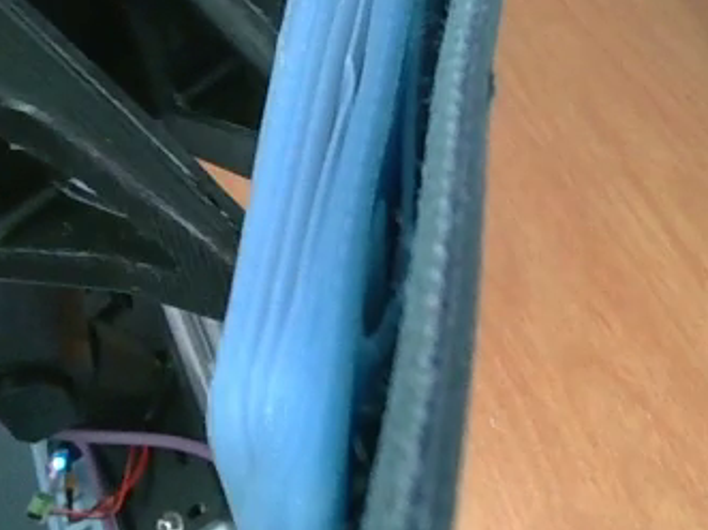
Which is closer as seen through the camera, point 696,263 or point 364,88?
point 364,88

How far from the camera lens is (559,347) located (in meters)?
0.406

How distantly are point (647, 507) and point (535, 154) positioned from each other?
0.608 ft

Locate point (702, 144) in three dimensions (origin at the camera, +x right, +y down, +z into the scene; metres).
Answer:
(0.167, -0.058, 0.410)

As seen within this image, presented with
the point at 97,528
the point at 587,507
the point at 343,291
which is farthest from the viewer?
the point at 97,528

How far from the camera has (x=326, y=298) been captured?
0.212 ft

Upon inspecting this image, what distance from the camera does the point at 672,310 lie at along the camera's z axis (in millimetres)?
389

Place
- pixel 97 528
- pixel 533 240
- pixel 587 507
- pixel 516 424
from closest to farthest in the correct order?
pixel 587 507
pixel 516 424
pixel 533 240
pixel 97 528

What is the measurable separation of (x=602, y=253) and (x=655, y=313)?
0.040m

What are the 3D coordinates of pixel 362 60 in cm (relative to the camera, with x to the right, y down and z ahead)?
(0.1, -1.7, 7.1)

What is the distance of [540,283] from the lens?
1.381 feet

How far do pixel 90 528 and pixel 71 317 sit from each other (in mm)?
157

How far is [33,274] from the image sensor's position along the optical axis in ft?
0.453

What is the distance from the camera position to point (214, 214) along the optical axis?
103 millimetres

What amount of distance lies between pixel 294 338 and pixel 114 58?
11.0 cm

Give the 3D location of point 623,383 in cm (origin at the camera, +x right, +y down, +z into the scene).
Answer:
(12.3, 5.5, 38.7)

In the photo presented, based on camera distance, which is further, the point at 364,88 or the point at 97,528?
the point at 97,528

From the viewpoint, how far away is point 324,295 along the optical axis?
6.5 centimetres

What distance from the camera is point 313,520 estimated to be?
2.39 inches

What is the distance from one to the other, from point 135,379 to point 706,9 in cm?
35.6

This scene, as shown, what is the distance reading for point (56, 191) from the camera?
14.1 cm

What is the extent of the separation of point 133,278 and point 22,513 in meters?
0.451

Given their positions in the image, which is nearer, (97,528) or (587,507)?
(587,507)
